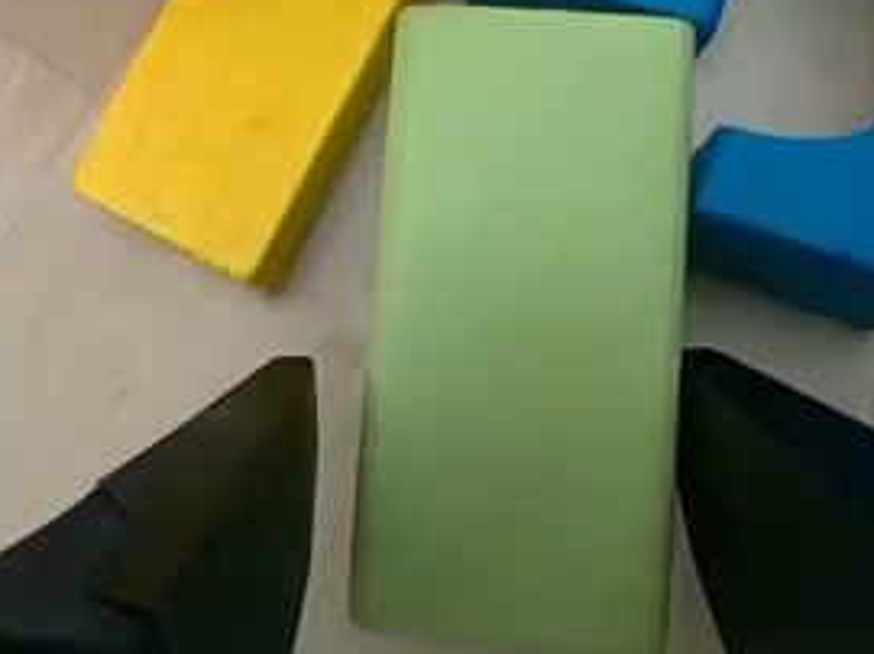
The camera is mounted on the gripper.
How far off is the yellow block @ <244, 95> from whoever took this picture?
12.0 centimeters
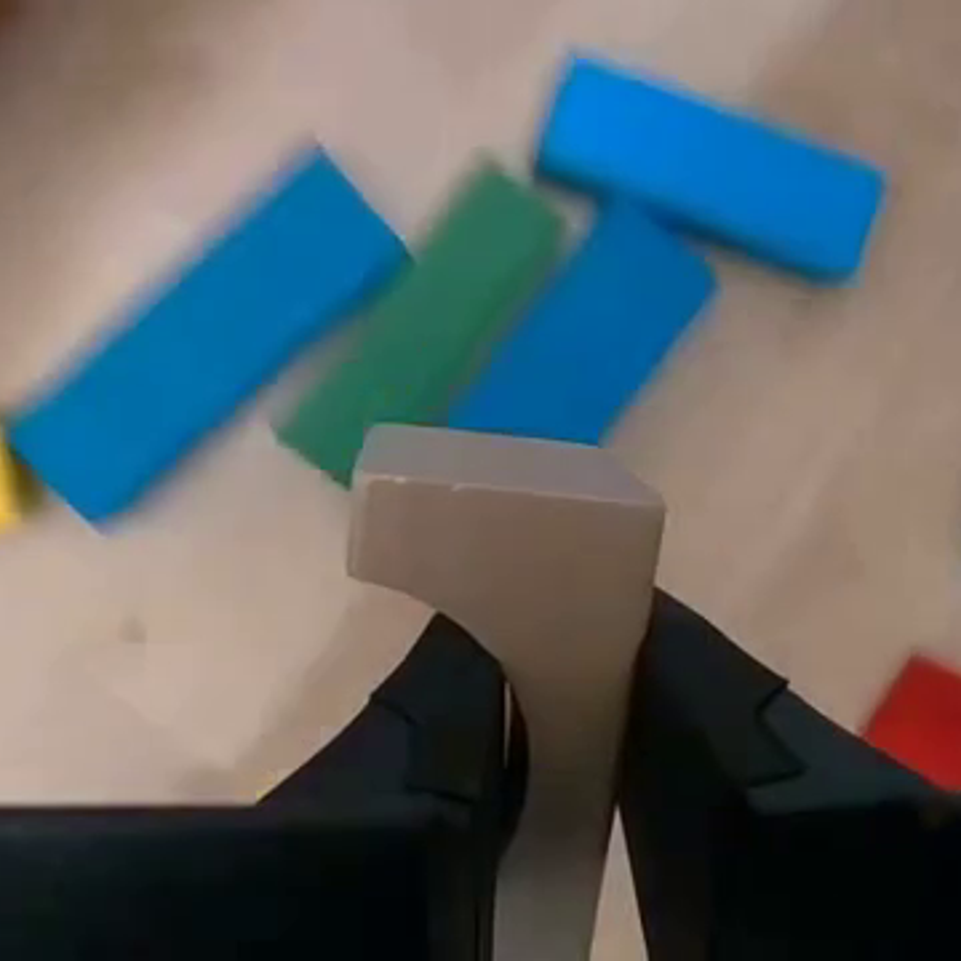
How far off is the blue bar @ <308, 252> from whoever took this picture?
18.4 centimeters
